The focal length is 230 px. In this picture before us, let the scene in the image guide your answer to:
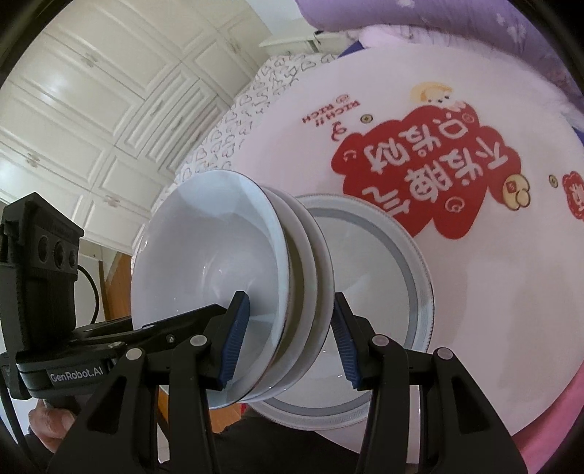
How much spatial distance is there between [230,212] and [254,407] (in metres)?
0.16

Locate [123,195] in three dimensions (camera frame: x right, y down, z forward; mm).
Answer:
(-1256, -338, 1375)

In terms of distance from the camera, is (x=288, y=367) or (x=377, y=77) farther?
(x=377, y=77)

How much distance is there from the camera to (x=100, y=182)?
1186 mm

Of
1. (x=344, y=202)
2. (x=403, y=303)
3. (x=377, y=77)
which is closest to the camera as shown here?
(x=403, y=303)

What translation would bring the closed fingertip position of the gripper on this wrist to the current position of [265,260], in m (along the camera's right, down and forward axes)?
(-0.014, -0.024, 0.005)

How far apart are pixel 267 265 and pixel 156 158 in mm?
1739

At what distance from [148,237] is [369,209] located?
176mm

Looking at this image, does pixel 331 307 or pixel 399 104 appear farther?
pixel 399 104

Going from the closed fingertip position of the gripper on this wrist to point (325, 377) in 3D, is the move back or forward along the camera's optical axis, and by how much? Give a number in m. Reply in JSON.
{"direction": "forward", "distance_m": 0.028}

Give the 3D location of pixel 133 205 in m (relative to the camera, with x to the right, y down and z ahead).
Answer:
(-1.217, -0.270, 1.470)

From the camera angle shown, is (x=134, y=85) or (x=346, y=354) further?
(x=134, y=85)

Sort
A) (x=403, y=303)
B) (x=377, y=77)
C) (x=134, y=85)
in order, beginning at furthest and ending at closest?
(x=134, y=85), (x=377, y=77), (x=403, y=303)

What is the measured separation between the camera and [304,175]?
0.855ft

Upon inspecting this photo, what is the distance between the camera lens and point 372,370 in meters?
0.06

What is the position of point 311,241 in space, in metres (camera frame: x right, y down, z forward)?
(0.012, 0.001, 0.107)

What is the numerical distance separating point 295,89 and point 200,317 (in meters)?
0.39

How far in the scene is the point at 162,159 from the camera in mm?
1460

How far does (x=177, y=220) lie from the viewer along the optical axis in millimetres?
154

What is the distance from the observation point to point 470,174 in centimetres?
16.2

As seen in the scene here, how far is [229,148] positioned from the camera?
1.08 meters

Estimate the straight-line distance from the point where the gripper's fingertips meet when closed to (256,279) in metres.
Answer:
0.02

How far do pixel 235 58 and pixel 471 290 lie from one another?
1998 millimetres

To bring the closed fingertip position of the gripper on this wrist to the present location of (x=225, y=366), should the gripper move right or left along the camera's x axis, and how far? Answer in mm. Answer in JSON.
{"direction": "left", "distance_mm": 23}

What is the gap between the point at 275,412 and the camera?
0.478 ft

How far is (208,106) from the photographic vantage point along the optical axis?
1.47m

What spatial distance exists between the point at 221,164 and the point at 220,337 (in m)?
1.11
